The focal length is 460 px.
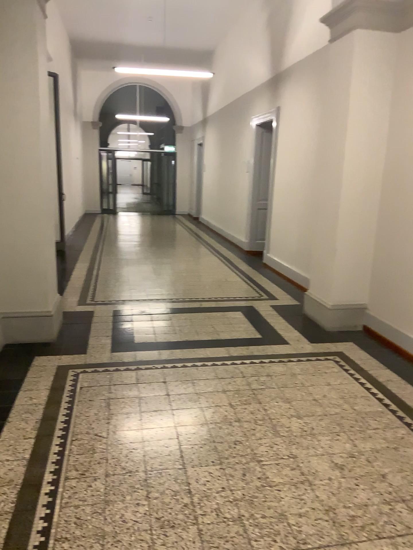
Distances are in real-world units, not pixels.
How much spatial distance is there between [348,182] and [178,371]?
2.42m

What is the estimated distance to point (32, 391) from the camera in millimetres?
3125

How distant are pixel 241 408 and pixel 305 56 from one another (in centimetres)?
378

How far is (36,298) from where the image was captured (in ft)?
13.2

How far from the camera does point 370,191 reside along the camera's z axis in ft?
14.1

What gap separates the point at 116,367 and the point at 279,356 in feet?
4.45

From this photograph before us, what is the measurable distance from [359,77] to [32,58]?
283 centimetres

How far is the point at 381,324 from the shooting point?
4.24m

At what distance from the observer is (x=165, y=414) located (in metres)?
2.88

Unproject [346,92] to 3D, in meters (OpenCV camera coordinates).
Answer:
(1.33, -1.67, 4.30)

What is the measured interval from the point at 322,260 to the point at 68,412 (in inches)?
115

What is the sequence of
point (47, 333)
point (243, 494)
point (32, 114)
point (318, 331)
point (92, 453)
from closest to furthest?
1. point (243, 494)
2. point (92, 453)
3. point (32, 114)
4. point (47, 333)
5. point (318, 331)

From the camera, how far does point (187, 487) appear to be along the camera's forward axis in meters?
2.23

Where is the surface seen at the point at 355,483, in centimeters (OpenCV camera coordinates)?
(75, 108, 229)

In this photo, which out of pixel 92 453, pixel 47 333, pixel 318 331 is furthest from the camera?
pixel 318 331

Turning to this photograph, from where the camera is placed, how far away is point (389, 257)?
4227 mm

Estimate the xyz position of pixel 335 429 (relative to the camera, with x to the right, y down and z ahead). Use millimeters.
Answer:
(787, 974, 2760)

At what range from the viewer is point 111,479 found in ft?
7.43

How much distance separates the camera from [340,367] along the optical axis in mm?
3646

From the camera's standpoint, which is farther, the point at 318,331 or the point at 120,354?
the point at 318,331

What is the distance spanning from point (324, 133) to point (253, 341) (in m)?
2.21

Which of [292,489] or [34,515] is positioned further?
[292,489]

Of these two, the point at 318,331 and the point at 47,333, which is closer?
the point at 47,333
